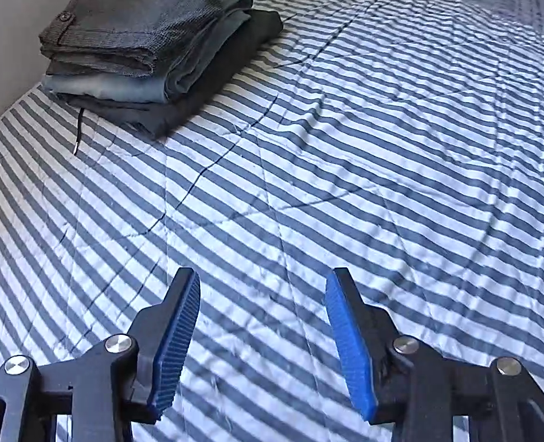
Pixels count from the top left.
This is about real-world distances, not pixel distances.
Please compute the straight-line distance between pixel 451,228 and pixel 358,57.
Roughly 27.3 centimeters in a straight line.
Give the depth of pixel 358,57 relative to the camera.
I'd estimate 42.9 centimeters.
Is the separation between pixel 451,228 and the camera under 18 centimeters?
no
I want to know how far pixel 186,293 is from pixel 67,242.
Roughly 27.5 centimeters in a straight line.
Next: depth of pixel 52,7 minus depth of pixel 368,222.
Looks like 11.8 centimeters.
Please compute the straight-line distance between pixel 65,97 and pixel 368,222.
approx 44.9 centimeters
